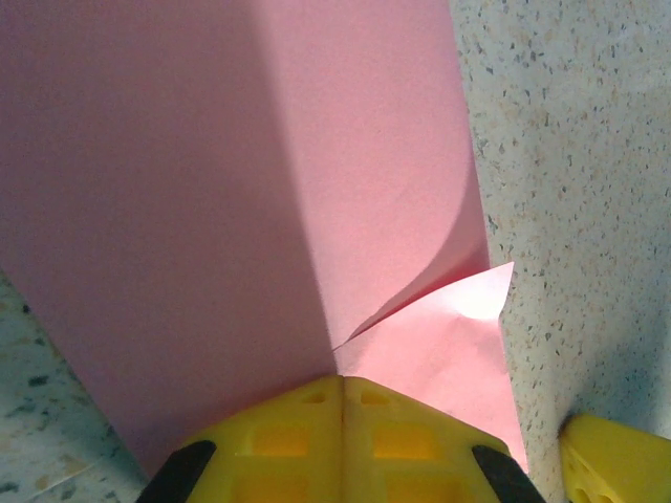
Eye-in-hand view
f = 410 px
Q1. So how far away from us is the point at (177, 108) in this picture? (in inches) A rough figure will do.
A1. The camera is 3 inches from the point at (177, 108).

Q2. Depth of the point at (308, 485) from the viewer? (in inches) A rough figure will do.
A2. 2 inches.

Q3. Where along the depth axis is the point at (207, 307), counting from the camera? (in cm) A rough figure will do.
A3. I'd say 7 centimeters.

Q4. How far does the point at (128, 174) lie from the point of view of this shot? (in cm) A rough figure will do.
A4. The camera is 6 centimeters from the point at (128, 174).

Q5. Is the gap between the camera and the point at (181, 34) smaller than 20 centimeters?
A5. Yes

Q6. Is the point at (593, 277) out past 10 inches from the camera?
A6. No

